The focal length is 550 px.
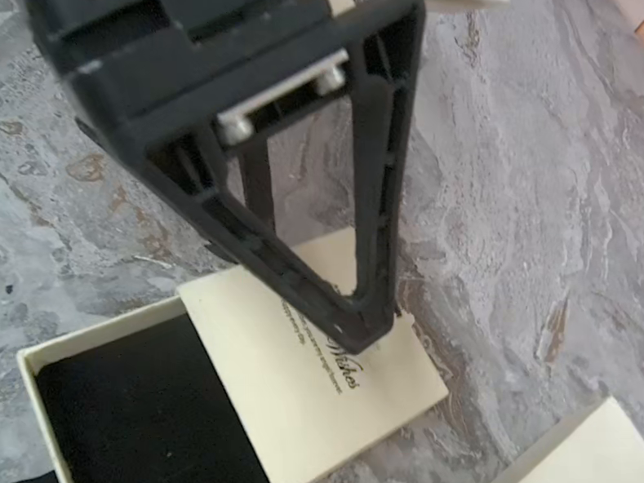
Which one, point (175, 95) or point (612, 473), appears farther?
point (612, 473)

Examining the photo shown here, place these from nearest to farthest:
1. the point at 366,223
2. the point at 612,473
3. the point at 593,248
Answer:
the point at 366,223 → the point at 612,473 → the point at 593,248

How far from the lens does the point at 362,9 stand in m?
0.11

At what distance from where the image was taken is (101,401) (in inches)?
7.38

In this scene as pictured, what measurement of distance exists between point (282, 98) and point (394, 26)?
0.03m

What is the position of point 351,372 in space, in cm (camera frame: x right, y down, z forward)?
(1.1, 4.6, 20.2)

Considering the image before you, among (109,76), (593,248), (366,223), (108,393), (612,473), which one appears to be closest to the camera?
(109,76)

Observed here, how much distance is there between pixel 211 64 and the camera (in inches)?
4.02

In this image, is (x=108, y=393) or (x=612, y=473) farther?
(x=612, y=473)

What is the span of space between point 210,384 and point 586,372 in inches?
8.15

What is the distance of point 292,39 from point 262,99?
12 millimetres

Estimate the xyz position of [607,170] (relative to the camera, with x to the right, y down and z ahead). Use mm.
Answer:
(211, -48, 391)

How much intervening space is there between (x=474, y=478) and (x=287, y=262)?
0.529 feet

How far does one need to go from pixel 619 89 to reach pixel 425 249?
0.939ft

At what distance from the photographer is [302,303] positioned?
0.438 ft

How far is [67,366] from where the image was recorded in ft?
0.62

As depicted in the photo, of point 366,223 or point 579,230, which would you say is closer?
point 366,223

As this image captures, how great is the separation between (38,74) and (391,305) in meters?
0.21

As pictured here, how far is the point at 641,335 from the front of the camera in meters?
0.32

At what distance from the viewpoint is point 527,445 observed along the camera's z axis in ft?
0.82

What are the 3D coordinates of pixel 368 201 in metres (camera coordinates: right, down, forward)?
(0.012, -0.008, 0.132)

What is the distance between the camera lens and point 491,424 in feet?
0.82

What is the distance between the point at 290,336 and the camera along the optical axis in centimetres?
20.2
